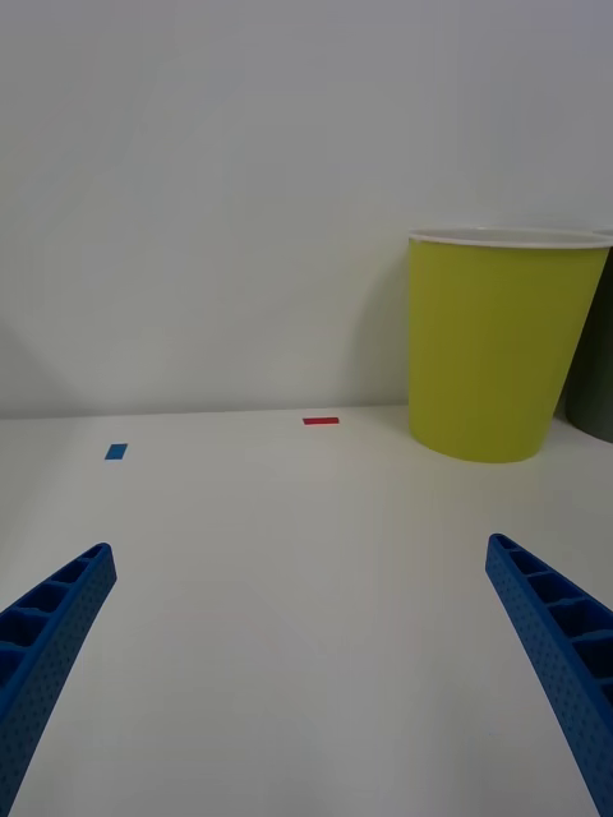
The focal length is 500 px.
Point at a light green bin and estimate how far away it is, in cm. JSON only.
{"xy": [505, 346], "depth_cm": 47.0}
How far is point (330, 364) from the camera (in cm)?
65.7
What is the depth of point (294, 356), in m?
0.649
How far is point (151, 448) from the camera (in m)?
0.555
